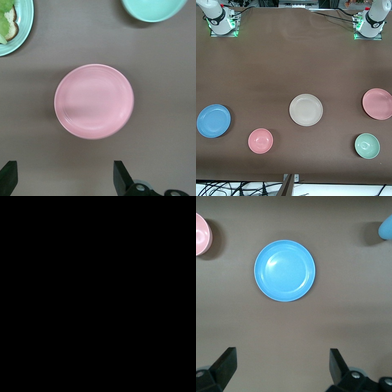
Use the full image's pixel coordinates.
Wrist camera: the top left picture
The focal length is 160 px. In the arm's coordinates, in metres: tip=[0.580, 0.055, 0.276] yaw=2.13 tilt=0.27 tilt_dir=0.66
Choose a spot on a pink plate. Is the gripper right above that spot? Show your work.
Pink plate: at (94, 101)
Going straight down, the gripper lands at: (68, 91)
Gap right in the image ≈ 0.065 m
Gap up in the image ≈ -0.031 m
Image right, in the arm's axes = (cos(yaw), sin(yaw)) = (cos(2.13), sin(2.13)) = (-0.531, 0.848)
Image up, in the arm's axes = (-sin(yaw), cos(yaw)) = (-0.848, -0.531)
Move = gap right × image right + gap up × image up = 0.065 × (-0.531, 0.848) + (-0.031) × (-0.848, -0.531) = (-0.008, 0.072) m
Target = tip + move = (0.580, 0.055) + (-0.008, 0.072) = (0.572, 0.127) m
Length of the move = √((-0.008)² + 0.072²) = 0.072 m
Lined up (within 0.02 m)? 0.072 ≥ 0.02, so no
